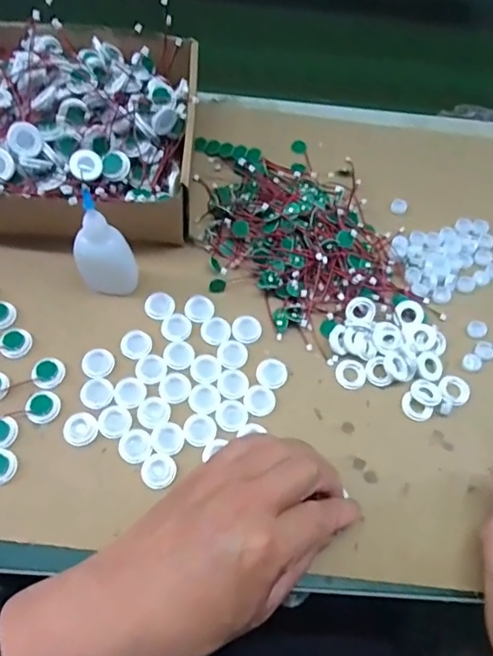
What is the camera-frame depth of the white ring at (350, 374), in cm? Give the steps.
Edges: (334, 374), (366, 374)
Actual size across the view ≈ 2.4 cm
Size in pixels = 366 - 334 = 32 px
Focal length ≈ 510 px
Distance = focal length × actual size / size in pixels = 510 × 2.4 / 32 = 38.2 cm
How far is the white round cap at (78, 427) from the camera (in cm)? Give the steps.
Edges: (62, 429), (98, 429)
Actual size across the view ≈ 2.5 cm
Size in pixels = 98 - 62 = 36 px
Distance = focal length × actual size / size in pixels = 510 × 2.5 / 36 = 35.4 cm
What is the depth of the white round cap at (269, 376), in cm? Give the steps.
Edges: (255, 374), (287, 374)
Actual size across the view ≈ 2.4 cm
Size in pixels = 287 - 255 = 32 px
Distance = focal length × actual size / size in pixels = 510 × 2.4 / 32 = 38.2 cm
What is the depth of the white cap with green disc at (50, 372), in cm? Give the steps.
Edges: (31, 373), (65, 373)
Actual size across the view ≈ 2.5 cm
Size in pixels = 65 - 31 = 34 px
Distance = focal length × actual size / size in pixels = 510 × 2.5 / 34 = 37.5 cm
